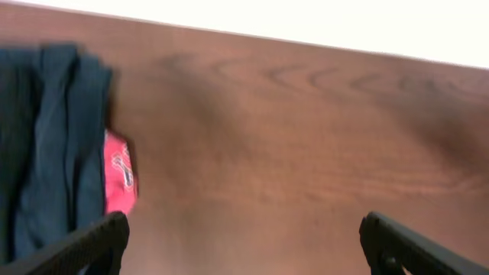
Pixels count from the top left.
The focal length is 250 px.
lateral correction for the dark fabric at (59, 205) (millimetres): left by 194
gripper lateral delta to the black garment at (19, 88) (millimetres): left by 276
forward reach from fingertips to the dark fabric at (59, 205) (millimetres): 127
range to the pink garment at (121, 182) from gripper tips (millimetres): 283
the black garment at (19, 88) forward separation from the fingertips along the approach axis (millimetres): 222
